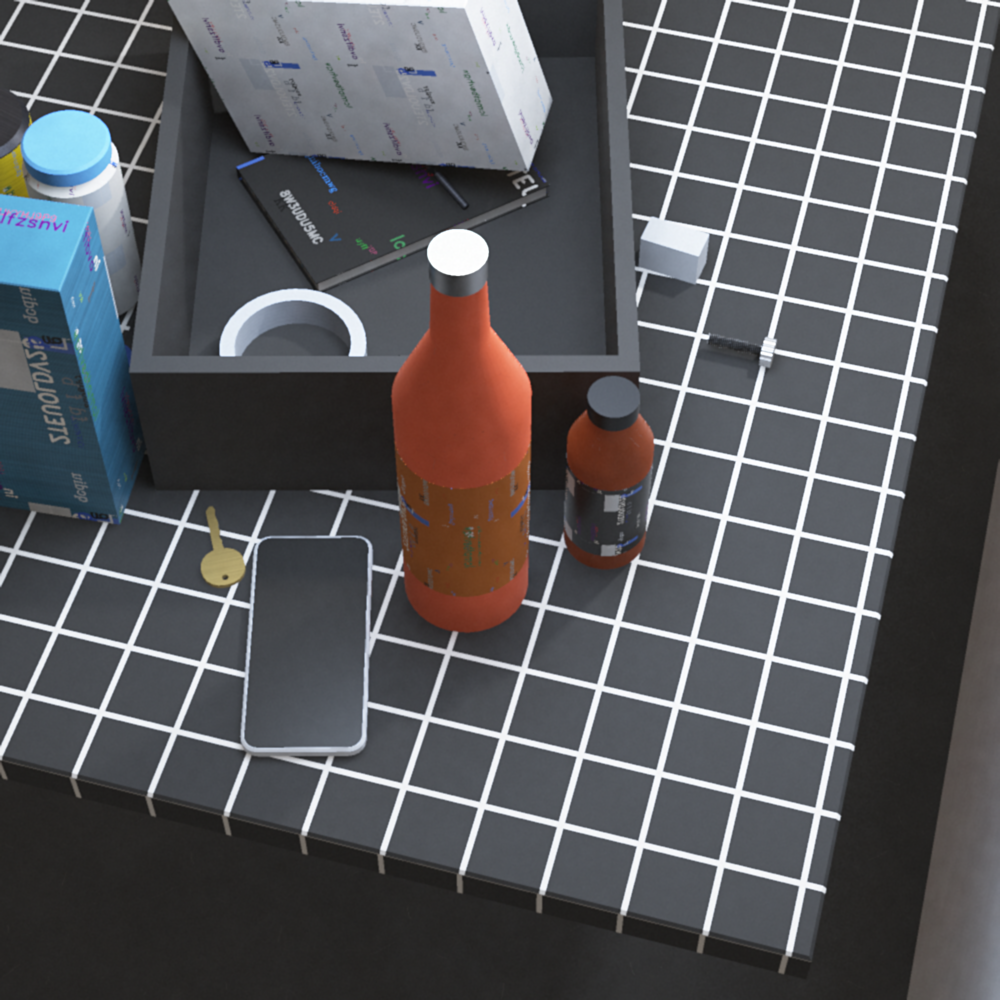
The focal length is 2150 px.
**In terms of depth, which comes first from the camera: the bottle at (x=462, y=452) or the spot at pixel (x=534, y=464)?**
The bottle at (x=462, y=452)

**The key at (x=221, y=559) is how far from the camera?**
133 cm

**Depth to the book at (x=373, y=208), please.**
148 cm

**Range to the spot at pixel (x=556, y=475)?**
135 cm

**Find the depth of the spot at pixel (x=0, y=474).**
132 cm

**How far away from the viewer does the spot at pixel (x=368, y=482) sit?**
135 cm

